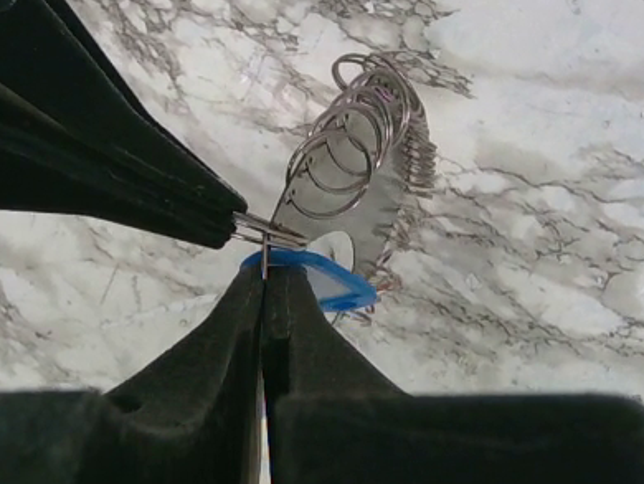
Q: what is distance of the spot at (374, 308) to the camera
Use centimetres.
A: about 42.3 cm
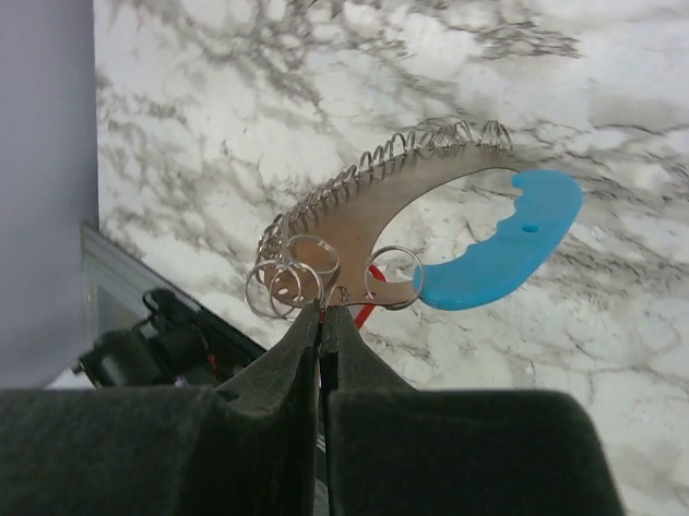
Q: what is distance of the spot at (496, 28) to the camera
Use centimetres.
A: about 29.4 cm
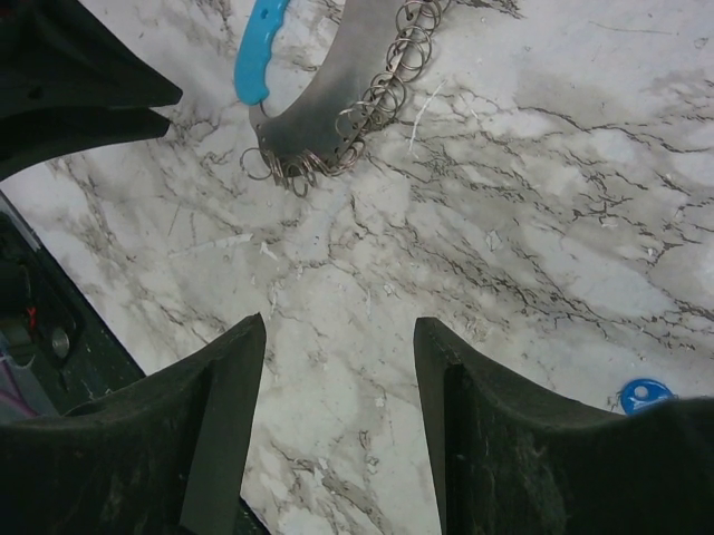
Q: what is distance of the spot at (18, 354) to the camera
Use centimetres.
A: about 48.3 cm
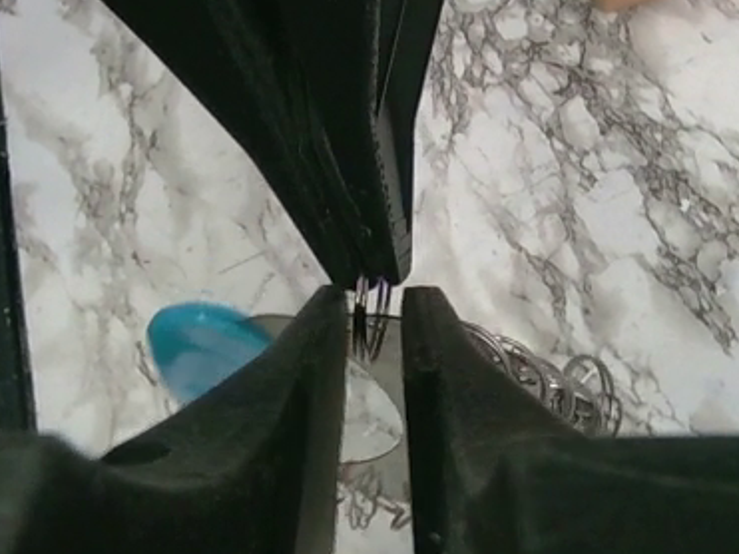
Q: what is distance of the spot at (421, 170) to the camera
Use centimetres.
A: about 49.3 cm
